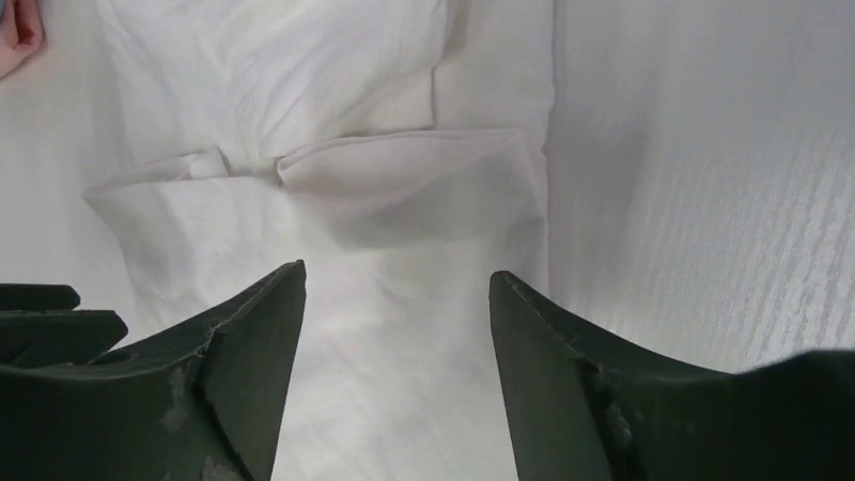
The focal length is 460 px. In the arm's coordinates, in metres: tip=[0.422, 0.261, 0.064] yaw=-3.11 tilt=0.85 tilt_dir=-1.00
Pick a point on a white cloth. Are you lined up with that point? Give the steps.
White cloth: at (406, 211)
Where the gripper would land if lowered straight down: (452, 251)
Gap right in the image ≈ -0.021 m
Gap up in the image ≈ 0.015 m
Image right, in the arm's axes = (cos(yaw), sin(yaw)) = (cos(-3.11), sin(-3.11)) = (-1.000, -0.032)
Image up, in the arm's axes = (-sin(yaw), cos(yaw)) = (0.032, -1.000)
Move = gap right * image right + gap up * image up = -0.021 * (-1.000, -0.032) + 0.015 * (0.032, -1.000) = (0.021, -0.014) m
Target = tip + move = (0.422, 0.261) + (0.021, -0.014) = (0.443, 0.247) m
Length of the move = sqrt(0.021^2 + (-0.014)^2) = 0.025 m
Lined up (within 0.02 m)? 0.025 >= 0.02, so no
